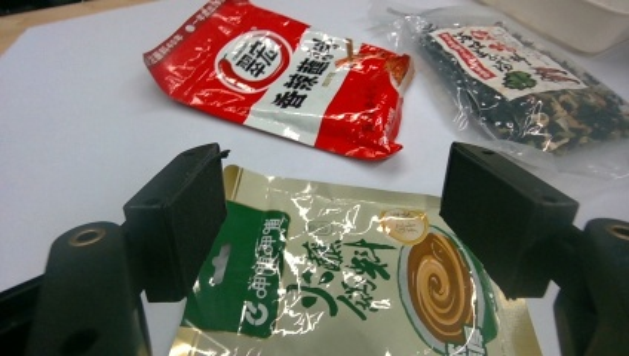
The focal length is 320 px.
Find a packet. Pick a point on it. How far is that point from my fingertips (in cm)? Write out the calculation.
Where the fingertips would meet: pixel (328, 164), depth ≈ 10.8 cm
Packet: pixel (300, 83), depth ≈ 27.7 cm
Forward = object depth - fingertip depth = 27.7 - 10.8 = 16.9 cm
Right of the fingertips ≈ -1.7 cm
Down from the fingertips ≈ -7.7 cm
Total distance = √(forward² + right² + down²) = √(16.9² + (-1.7)² + (-7.7)²) = 18.6 cm
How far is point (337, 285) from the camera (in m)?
0.174
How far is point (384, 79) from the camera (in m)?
0.276
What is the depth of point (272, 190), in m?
0.211
